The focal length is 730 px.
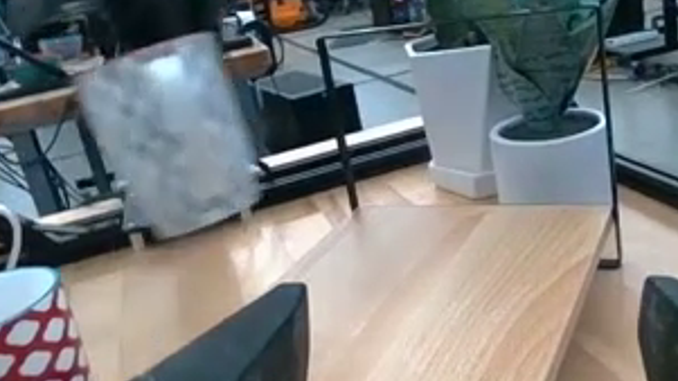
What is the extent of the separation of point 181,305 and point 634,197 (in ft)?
1.218

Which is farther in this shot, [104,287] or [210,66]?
[104,287]

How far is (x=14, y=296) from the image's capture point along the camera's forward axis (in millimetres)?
380

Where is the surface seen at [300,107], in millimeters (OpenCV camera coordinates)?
(-114, -260, 2316)

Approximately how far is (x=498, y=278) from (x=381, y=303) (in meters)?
0.067

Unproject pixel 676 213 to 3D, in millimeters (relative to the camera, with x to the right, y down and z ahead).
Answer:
(256, 17, 534)

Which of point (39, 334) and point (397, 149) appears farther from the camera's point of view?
point (397, 149)

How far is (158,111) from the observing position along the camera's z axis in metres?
0.457

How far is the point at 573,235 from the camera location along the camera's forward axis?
442 mm

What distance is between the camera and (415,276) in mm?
431

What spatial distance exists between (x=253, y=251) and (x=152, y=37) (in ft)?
0.785

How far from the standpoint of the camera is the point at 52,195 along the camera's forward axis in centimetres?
194.4

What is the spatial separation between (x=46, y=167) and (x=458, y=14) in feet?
5.223

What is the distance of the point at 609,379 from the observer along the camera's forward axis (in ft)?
1.229

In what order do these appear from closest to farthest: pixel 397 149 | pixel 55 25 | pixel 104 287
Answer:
pixel 55 25 < pixel 104 287 < pixel 397 149

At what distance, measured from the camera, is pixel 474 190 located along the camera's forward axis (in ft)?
2.100

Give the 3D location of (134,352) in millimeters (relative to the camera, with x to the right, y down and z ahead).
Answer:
(-141, 113, 522)

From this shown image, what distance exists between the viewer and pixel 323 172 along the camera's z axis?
76.7 cm

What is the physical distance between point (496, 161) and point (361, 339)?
0.797ft

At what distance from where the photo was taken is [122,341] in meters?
0.540

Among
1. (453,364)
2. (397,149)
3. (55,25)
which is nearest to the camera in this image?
(453,364)

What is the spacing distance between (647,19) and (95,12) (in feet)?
12.231
